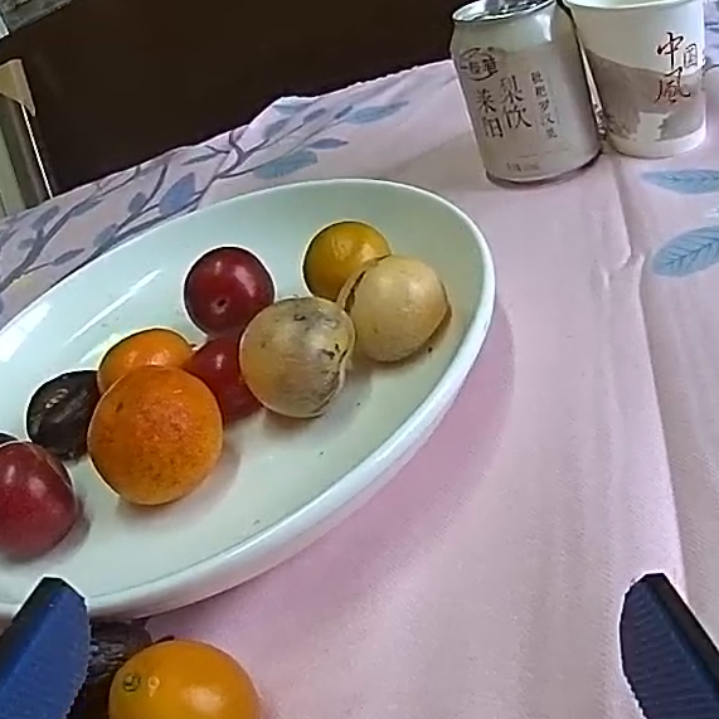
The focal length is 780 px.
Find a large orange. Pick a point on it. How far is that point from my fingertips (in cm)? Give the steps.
Where the fingertips would meet: pixel (364, 593), depth ≈ 12.9 cm
Large orange: pixel (152, 437), depth ≈ 24.3 cm
Ahead = object depth - fingertip depth = 24.3 - 12.9 = 11.4 cm
Right of the fingertips ≈ -6.7 cm
Down from the fingertips ≈ -1.8 cm
Total distance = sqrt(ahead^2 + right^2 + down^2) = sqrt(11.4^2 + (-6.7)^2 + (-1.8)^2) = 13.3 cm
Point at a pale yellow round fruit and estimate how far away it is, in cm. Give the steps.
Location: (398, 301)
Edge pixels: (380, 259), (413, 353)
Span in pixels = sqrt((413 - 380)^2 + (353 - 259)^2) = 100 px
Actual span ≈ 3.6 cm
Distance from the camera = focal length * actual span / span in pixels = 780 * 3.6 / 100 = 28.1 cm
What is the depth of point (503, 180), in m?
0.393
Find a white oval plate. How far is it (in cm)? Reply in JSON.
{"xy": [286, 477], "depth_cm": 26.0}
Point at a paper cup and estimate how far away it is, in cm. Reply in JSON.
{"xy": [642, 16], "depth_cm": 30.9}
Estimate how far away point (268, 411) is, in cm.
29.3
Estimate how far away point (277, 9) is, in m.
1.064
